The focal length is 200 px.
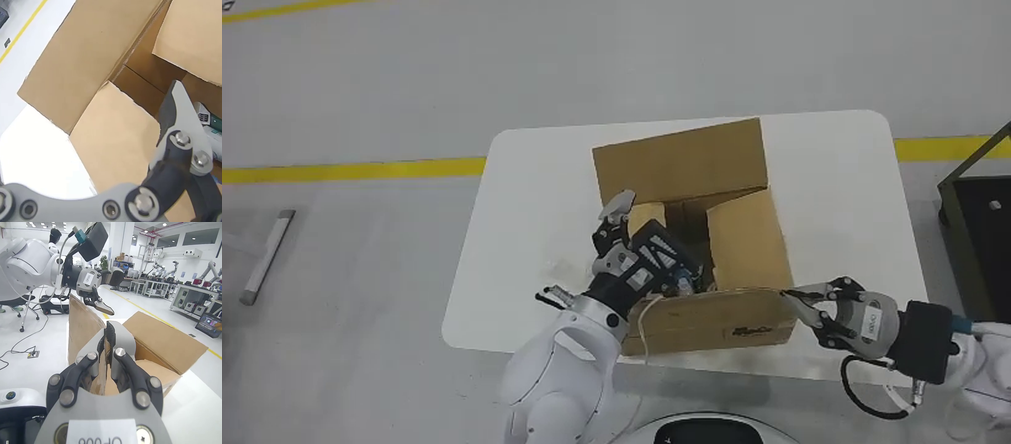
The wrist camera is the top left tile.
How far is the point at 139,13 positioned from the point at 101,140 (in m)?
0.193

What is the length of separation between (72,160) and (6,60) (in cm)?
200.4

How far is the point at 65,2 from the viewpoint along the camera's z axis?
1.727 meters

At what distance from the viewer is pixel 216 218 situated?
0.081 metres

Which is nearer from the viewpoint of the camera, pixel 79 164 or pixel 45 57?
pixel 45 57

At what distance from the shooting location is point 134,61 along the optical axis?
0.311 meters

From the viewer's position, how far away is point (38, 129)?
61.3 centimetres

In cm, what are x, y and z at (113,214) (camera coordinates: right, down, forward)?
(0.0, 3.3, 7.0)

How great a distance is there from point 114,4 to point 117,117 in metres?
0.172

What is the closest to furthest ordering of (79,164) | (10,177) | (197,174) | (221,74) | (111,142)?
1. (197,174)
2. (221,74)
3. (111,142)
4. (79,164)
5. (10,177)

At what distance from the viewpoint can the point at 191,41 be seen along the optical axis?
261 mm

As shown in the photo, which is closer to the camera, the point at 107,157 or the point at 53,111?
the point at 107,157

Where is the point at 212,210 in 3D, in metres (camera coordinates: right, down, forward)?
(0.037, 0.036, 0.084)

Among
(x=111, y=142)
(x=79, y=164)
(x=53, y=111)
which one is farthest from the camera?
(x=79, y=164)

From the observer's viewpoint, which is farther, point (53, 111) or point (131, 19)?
point (53, 111)

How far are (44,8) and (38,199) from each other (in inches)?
89.34

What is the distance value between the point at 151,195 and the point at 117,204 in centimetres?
1.1

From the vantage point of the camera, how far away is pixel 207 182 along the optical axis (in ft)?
0.294

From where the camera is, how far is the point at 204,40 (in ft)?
0.822

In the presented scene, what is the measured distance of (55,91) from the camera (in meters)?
0.313

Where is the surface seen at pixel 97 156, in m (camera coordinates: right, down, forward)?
(-0.019, 0.061, 0.286)

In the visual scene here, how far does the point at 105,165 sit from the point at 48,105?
0.421 ft

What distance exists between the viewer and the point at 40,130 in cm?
60.6
